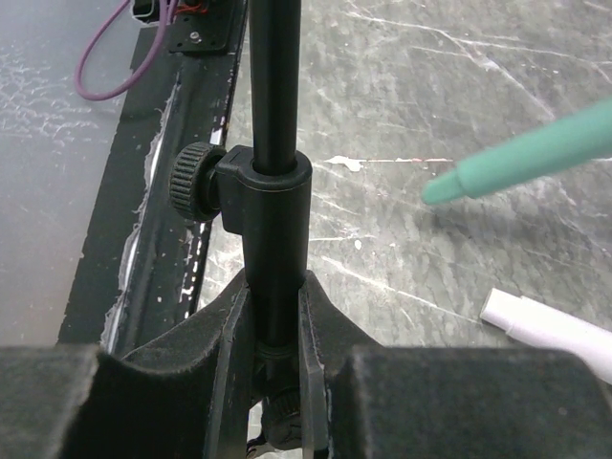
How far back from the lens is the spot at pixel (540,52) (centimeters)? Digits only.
42.0
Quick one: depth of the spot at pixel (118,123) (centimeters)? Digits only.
44.0
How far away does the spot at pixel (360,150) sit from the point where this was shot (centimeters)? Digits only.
39.7
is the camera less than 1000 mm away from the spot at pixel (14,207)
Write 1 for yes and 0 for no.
1
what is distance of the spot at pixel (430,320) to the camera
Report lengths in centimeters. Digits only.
32.8
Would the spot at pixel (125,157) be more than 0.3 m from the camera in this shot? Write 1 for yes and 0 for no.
1
